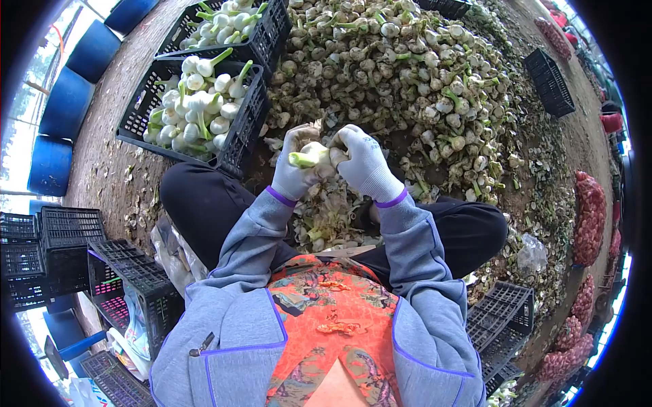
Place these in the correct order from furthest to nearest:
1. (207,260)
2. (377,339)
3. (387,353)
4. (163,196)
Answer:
1. (207,260)
2. (163,196)
3. (377,339)
4. (387,353)

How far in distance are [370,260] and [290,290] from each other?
0.787 ft

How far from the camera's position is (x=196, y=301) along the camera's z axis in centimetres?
25.5

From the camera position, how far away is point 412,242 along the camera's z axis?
315 millimetres

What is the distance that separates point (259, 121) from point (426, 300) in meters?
0.699

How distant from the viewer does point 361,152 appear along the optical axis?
30.2 cm

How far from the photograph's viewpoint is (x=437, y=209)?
44.7cm

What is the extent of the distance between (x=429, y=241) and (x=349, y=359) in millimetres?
228

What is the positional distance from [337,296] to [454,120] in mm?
673

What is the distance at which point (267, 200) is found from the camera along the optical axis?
0.347m

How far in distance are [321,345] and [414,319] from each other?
0.408 feet

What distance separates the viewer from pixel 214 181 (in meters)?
0.357

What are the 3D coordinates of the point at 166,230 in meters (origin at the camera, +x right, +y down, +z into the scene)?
(-0.612, 0.111, 0.682)

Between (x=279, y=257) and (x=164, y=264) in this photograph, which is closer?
(x=279, y=257)

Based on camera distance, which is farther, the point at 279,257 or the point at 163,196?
the point at 279,257

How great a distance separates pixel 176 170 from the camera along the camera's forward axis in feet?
1.092

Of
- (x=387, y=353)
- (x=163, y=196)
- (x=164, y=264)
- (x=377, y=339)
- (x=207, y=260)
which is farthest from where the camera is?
(x=164, y=264)

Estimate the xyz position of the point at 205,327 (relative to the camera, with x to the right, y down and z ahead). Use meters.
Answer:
(-0.132, 0.147, 0.188)

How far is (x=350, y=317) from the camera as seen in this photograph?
0.230 metres

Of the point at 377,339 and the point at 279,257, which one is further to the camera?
the point at 279,257

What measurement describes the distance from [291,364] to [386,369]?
0.094m

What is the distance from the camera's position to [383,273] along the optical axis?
41.3 centimetres

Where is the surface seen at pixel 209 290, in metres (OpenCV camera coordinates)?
(-0.170, 0.138, 0.278)
